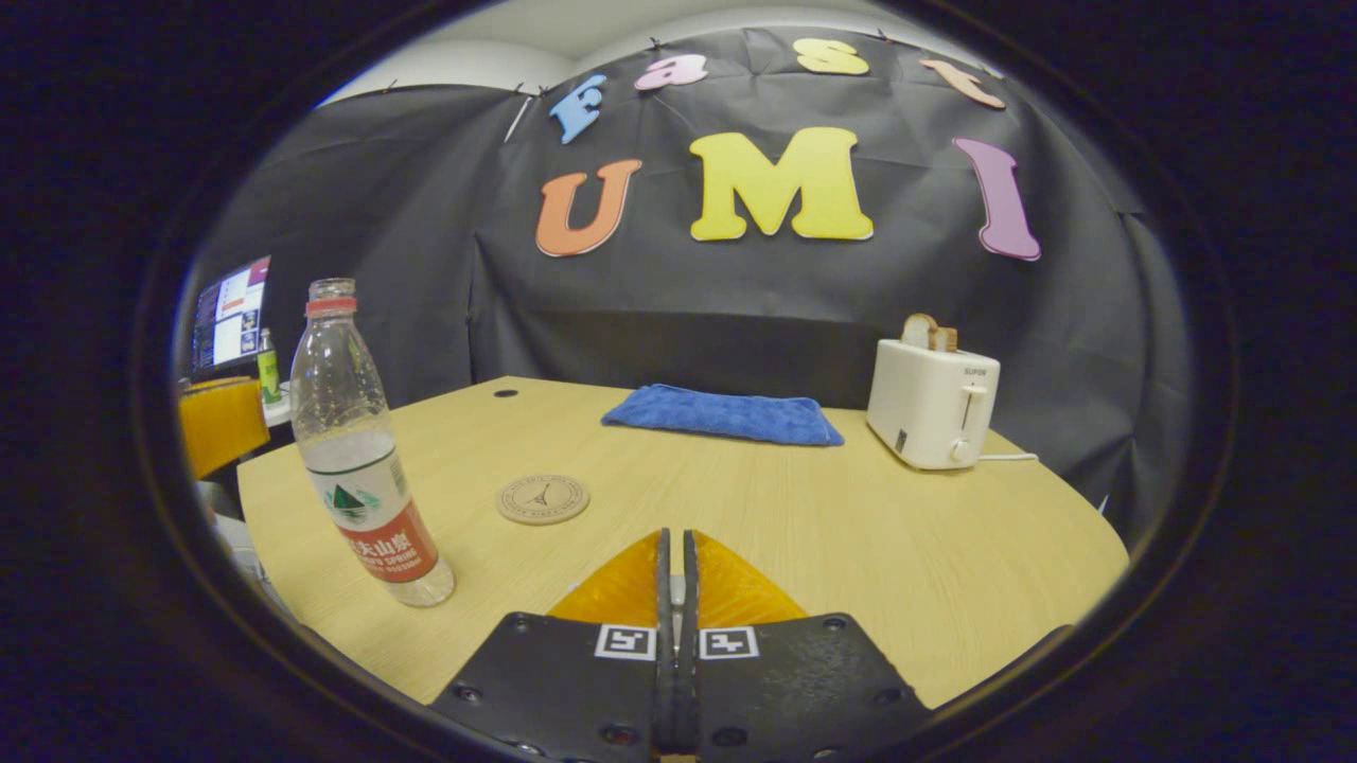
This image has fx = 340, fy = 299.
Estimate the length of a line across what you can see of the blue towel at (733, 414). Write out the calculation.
Real size ~ 35.5 cm
Edges: (619, 404), (831, 424)
Size in the image = sqrt((831 - 619)**2 + (424 - 404)**2) = 213 px
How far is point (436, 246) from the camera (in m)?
0.756
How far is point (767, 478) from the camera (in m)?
0.358
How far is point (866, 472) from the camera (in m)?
0.358
